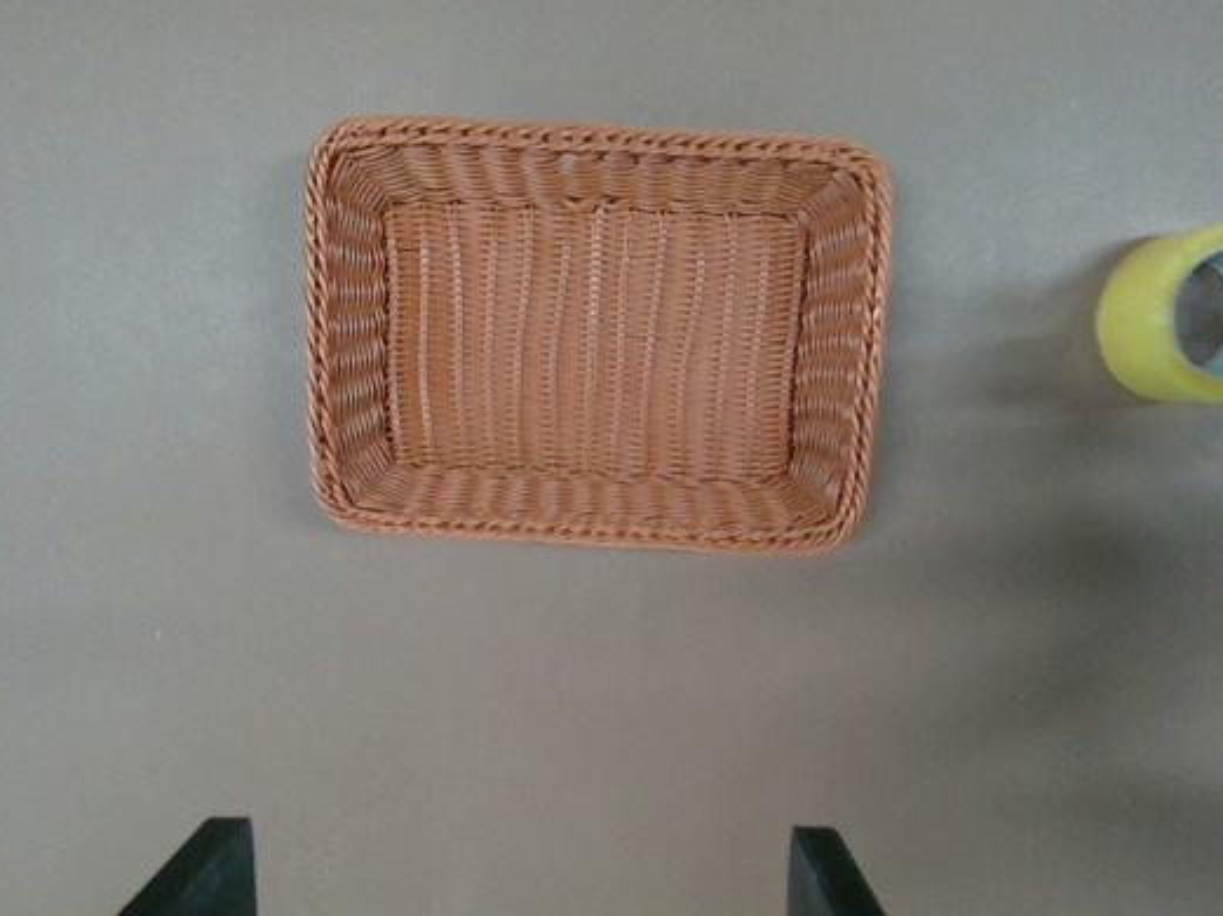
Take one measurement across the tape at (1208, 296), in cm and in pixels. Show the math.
Real span: about 10.6 cm
Edges: (1208, 226), (1208, 402)
Apparent span = 402 - 226 = 176 px
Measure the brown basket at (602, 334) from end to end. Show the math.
Real span: about 34.0 cm
Edges: (308, 320), (878, 349)
Apparent span = sqrt((878 - 308)^2 + (349 - 320)^2) = 571 px
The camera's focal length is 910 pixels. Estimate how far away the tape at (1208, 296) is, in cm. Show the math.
Distance from the camera = focal length * real span / apparent span = 910 * 10.6 / 176 = 54.8 cm
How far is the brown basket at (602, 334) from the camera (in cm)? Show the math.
Distance from the camera = focal length * real span / apparent span = 910 * 34.0 / 571 = 54.2 cm
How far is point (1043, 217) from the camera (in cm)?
58.6
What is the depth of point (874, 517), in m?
0.62
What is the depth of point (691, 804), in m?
0.66
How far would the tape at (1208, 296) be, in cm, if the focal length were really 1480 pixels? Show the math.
Distance from the camera = focal length * real span / apparent span = 1480 * 10.6 / 176 = 89.1 cm
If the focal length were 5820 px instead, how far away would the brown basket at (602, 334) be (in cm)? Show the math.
Distance from the camera = focal length * real span / apparent span = 5820 * 34.0 / 571 = 346.5 cm
